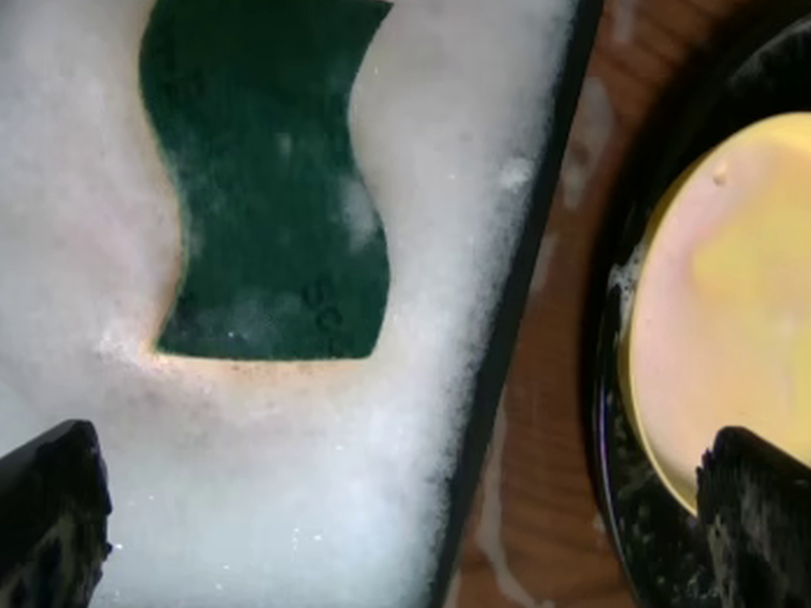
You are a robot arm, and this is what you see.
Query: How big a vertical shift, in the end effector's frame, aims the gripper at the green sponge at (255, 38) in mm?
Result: up 17
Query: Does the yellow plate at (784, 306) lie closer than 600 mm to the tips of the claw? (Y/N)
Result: Y
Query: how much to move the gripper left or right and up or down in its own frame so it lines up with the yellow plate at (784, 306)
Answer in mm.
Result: right 174, down 124
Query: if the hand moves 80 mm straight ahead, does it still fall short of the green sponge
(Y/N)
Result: Y
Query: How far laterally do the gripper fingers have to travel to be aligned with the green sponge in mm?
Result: left 43
